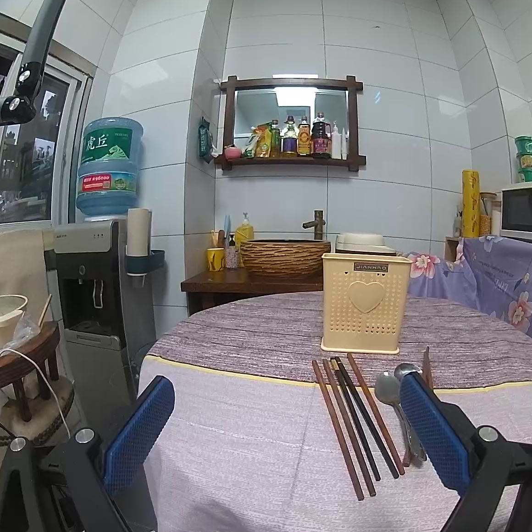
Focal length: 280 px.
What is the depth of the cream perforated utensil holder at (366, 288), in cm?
44.9
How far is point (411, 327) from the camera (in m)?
0.56
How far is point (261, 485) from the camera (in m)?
0.19
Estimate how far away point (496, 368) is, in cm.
35.1
